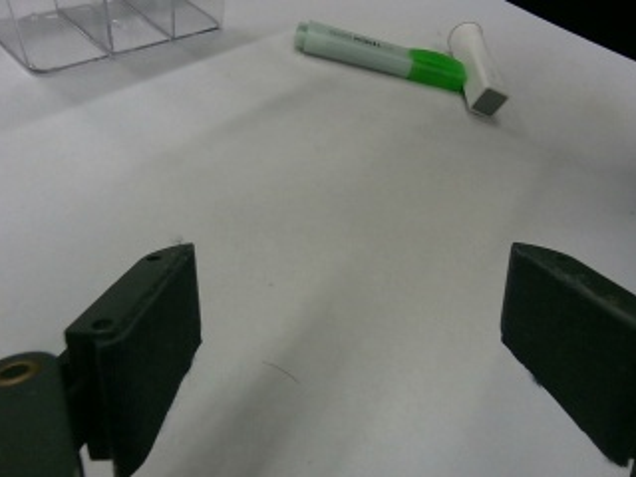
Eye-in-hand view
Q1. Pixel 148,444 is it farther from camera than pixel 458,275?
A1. No

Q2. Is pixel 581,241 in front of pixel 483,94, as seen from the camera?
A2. Yes

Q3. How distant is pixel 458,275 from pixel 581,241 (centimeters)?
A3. 8.8

